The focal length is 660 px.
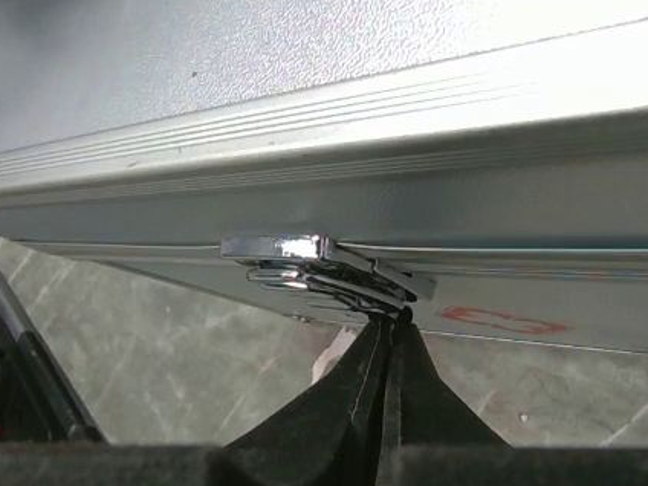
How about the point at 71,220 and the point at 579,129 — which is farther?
the point at 71,220

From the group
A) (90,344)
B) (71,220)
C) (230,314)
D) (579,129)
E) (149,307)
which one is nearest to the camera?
(579,129)

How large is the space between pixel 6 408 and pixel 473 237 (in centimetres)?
43.6

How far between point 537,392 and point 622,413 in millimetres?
30

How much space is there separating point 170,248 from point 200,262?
0.41 inches

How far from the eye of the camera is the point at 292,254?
11.4cm

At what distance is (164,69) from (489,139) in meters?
0.063

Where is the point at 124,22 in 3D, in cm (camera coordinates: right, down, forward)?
(-3.5, -3.9, 12.4)

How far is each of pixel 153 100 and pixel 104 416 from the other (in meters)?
0.325

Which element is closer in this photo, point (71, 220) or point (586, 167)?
point (586, 167)

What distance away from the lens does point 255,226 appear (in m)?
0.118

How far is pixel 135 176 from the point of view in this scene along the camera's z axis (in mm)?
107

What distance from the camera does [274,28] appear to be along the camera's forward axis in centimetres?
9.1

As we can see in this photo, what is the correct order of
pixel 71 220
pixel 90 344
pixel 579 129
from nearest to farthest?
pixel 579 129, pixel 71 220, pixel 90 344

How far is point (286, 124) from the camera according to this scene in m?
0.083

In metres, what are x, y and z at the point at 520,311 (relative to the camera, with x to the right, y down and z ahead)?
(0.047, 0.016, 0.153)

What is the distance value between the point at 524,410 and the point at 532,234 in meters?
0.148

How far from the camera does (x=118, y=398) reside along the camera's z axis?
0.391 m

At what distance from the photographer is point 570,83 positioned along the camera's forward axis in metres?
0.057

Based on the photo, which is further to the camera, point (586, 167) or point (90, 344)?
point (90, 344)

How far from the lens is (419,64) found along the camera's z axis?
7.0cm

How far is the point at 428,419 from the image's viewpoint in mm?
87

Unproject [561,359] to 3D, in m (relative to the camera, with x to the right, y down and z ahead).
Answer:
(0.079, 0.039, 0.212)
